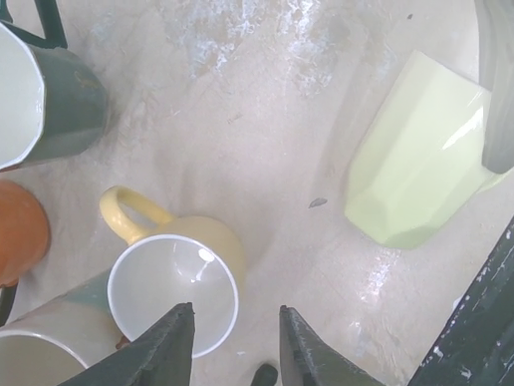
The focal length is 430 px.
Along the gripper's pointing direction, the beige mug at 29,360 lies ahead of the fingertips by five centimetres.
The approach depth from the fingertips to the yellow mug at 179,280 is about fourteen centimetres.
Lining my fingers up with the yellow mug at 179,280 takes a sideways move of six centimetres left.
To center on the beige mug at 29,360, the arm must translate left.
